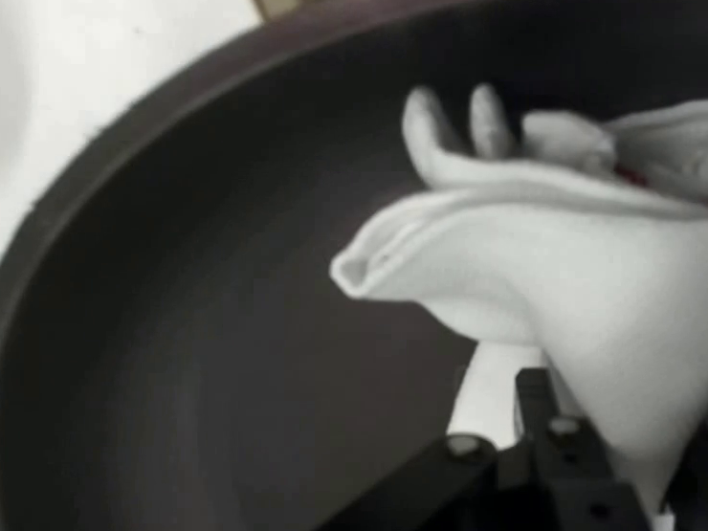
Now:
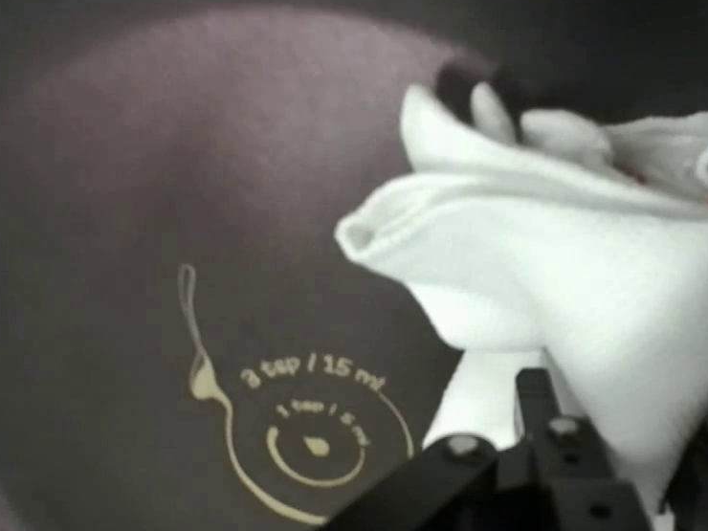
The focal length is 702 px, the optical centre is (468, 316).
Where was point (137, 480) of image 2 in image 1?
out of view
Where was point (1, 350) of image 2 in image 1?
[284, 454]
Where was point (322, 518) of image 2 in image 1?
out of view
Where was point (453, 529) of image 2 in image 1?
on the gripper
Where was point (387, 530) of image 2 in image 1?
on the gripper
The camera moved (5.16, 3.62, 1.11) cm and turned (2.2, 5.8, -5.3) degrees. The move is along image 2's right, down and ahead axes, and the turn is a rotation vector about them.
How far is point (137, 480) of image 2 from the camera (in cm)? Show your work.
Match in image 1: out of view, so can't triangulate
Estimated depth: about 22.3 cm
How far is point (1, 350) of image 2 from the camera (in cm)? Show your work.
Match in image 1: (284, 454)
Lens distortion: small
With the camera's turn undone = (284, 454) rotated by (-2.2, -5.8, 5.3) degrees = (190, 466)
Parallax in x = 190 - 1 = 189 px
Pixels from centre = 190 - 468 = -278 px
Depth = (focal length * move right - pixels from centre * move ahead) / parallax = (702 * 5.16 - (-278) * 1.11) / 189 = (3622.32 - (-308.58)) / 189 = 3930.9 / 189 = 20.8 cm
